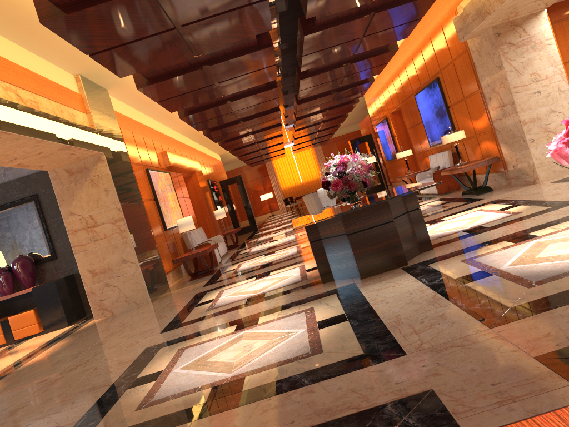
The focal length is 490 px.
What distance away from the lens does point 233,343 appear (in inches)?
168

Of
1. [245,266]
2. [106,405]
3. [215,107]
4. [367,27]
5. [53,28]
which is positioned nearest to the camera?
[106,405]

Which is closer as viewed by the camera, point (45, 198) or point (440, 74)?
point (45, 198)

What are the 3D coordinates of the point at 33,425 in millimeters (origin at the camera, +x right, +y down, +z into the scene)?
(-1904, 1758, 3736)

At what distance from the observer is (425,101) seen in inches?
485

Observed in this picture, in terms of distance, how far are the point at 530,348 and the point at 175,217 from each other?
34.4ft

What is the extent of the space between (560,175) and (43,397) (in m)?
8.03

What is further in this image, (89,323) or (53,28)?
(89,323)

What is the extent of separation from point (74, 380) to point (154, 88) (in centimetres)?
449

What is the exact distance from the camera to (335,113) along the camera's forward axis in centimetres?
1719

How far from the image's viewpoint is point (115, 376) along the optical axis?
4432 mm

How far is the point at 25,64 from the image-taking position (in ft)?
22.5

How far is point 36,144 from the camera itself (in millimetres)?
6609

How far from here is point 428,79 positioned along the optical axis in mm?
11792

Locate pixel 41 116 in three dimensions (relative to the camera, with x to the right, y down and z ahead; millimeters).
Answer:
(-3257, -1035, 6597)

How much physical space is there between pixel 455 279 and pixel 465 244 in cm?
131

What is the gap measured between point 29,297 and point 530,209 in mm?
8976

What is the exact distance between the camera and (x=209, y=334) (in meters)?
4.89

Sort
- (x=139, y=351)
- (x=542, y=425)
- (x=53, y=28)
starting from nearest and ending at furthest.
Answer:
(x=542, y=425) < (x=53, y=28) < (x=139, y=351)

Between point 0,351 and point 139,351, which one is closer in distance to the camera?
point 139,351

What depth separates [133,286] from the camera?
338 inches

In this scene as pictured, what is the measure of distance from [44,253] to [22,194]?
1.24m

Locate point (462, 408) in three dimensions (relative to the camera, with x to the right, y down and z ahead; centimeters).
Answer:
(76, 92, 210)
